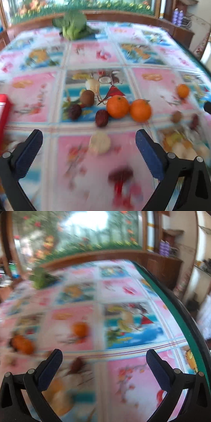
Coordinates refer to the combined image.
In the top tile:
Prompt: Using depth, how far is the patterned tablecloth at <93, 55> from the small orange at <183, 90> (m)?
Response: 0.230 metres.

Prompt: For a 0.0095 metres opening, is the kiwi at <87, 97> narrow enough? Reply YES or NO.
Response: NO.

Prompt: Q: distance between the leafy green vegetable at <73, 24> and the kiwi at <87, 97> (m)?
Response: 0.289 metres.

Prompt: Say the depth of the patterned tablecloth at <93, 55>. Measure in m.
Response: 0.289 metres.

